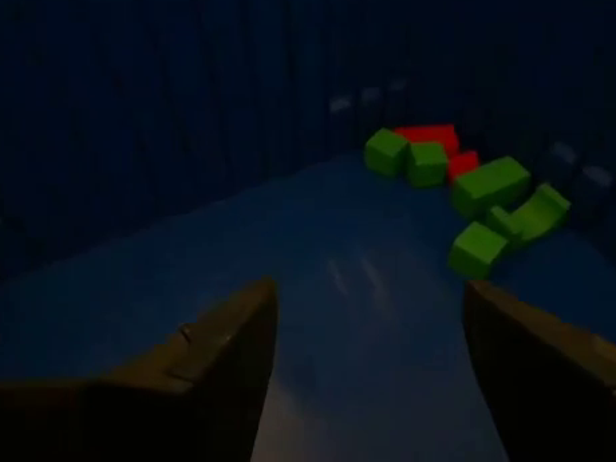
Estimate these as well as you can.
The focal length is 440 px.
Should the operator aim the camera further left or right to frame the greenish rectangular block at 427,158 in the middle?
right
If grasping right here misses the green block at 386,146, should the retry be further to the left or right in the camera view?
right
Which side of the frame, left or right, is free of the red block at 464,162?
left
